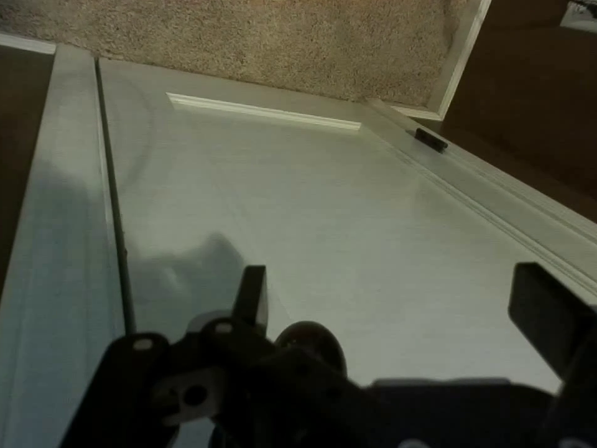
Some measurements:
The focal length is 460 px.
[request] Which of these two is further from the camera: the spot at pixel <353, 365>, the spot at pixel <235, 353>?
[reply] the spot at pixel <353, 365>
[request] Estimate how far from the lens the spot at pixel <480, 147> is.
[reply] 99.2 centimetres
[request] When you look at this photo, can you tell me which of the two, the spot at pixel <354, 201> or the spot at pixel <351, 151>, is positioned farther away from the camera that took it?
[reply] the spot at pixel <351, 151>
[request] Estimate, in the real 3D scene, the distance from the spot at pixel <357, 132> to the spot at pixel <354, 201>.
[reply] 33.8 centimetres
[request] Report the point-to-point distance between the spot at pixel <351, 151> and the spot at pixel <353, 365>.
[reply] 50.2 centimetres
[request] How far away from the viewer does the spot at pixel <357, 132> sit?
[reply] 88.6 centimetres
[request] How far away does the spot at pixel <217, 406> sit from the point where this was shot?
[reply] 11.7 centimetres
[request] Find the real distance, not the image one, between the spot at pixel <480, 147> and the spot at pixel <217, 406>.
[reply] 99.3 centimetres
